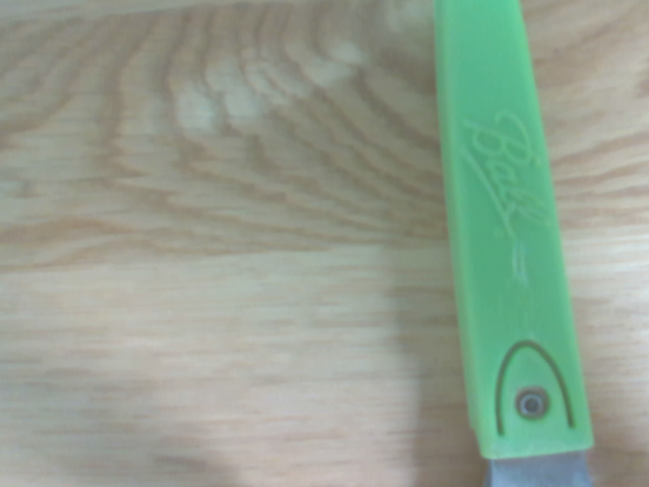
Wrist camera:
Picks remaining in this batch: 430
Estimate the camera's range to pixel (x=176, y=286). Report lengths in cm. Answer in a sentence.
I'd say 14.4cm.
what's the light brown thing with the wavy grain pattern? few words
a wooden surface
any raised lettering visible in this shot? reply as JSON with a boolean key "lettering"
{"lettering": true}
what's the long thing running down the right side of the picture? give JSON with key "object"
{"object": "green plastic handle"}
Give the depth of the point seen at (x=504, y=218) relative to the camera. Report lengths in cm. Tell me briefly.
About 12.2cm.
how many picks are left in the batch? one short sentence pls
There are 430 picks left in the batch.
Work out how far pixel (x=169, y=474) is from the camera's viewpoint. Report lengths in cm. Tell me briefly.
About 14.5cm from the camera.
